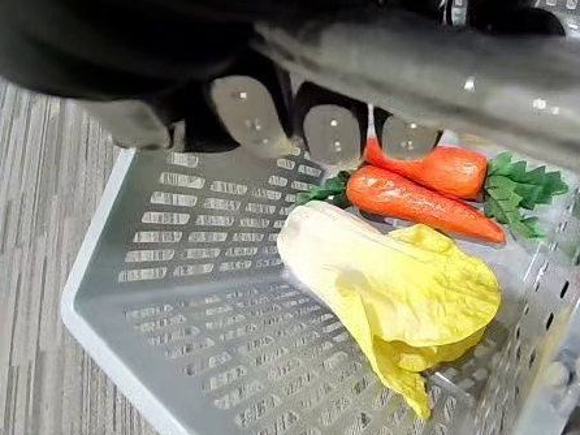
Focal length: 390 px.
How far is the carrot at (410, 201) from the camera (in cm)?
32.8
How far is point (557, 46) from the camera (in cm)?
5.0
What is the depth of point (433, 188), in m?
0.351
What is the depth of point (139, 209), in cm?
25.6
